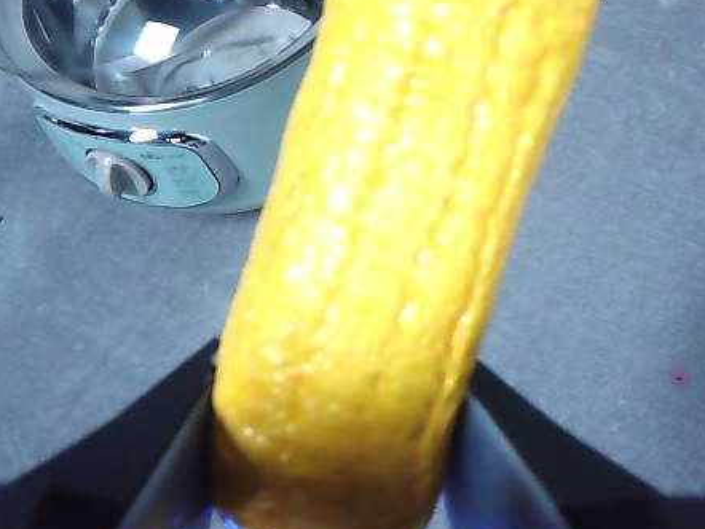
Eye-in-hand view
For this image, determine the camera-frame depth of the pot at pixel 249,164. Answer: I'd estimate 41.0cm.
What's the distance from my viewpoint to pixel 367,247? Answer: Approximately 9.5cm.
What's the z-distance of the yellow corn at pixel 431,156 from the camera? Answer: It's roughly 9.4cm from the lens.
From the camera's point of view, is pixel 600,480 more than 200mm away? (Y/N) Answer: N.
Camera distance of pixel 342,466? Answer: About 9.7cm.
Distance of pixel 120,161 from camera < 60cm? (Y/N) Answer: Y.
